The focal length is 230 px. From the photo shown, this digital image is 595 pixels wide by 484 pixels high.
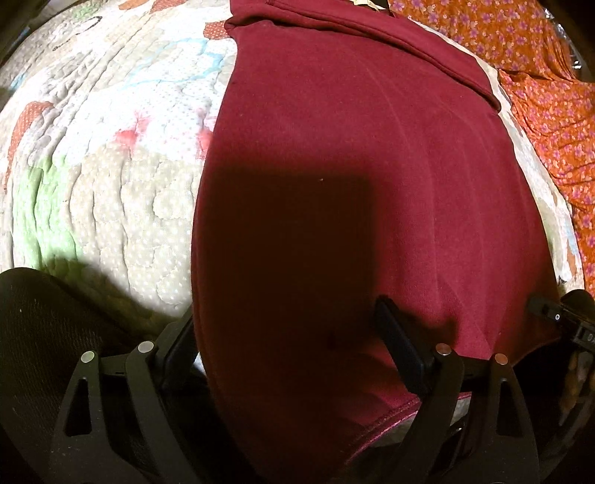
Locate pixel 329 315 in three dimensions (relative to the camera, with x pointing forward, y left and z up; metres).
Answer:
(0.098, -0.015, -0.032)

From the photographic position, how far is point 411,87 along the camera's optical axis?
147 mm

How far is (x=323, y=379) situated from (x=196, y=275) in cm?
7.3

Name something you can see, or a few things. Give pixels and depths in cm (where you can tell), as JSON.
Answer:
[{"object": "dark red garment", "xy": [353, 168], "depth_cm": 11.4}, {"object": "orange floral cloth", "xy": [539, 93]}, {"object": "patchwork quilt", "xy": [112, 186], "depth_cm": 9.2}]

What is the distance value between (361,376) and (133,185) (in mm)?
152

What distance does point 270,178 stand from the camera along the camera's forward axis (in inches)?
4.10

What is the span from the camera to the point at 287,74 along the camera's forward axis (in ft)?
0.408

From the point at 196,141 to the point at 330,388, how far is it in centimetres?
14.3

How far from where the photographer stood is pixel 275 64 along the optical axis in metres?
0.126

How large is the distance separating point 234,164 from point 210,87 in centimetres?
8.3

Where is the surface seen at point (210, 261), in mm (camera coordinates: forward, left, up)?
(89, 34, -7)

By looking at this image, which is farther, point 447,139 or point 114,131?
point 447,139

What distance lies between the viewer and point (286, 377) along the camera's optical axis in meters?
0.089

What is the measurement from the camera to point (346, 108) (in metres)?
0.124

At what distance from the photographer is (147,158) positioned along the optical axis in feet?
0.329

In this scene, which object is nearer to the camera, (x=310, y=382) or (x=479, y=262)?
(x=310, y=382)

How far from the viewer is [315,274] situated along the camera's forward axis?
0.327 ft

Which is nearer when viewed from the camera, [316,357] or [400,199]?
[316,357]
